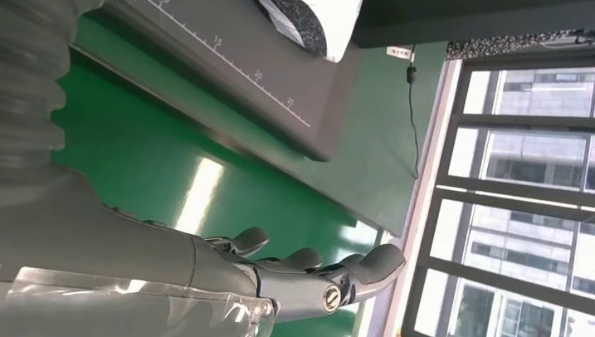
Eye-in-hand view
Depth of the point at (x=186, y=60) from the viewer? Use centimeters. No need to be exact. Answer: 27 centimeters
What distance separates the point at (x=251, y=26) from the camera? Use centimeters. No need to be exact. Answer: 30 centimeters
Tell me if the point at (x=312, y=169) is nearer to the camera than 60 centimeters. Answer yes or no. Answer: yes
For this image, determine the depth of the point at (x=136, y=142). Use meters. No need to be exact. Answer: 0.33 meters
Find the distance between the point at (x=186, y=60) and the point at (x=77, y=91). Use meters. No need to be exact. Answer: 0.10 meters
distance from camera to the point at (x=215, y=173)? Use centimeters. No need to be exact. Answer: 39 centimeters
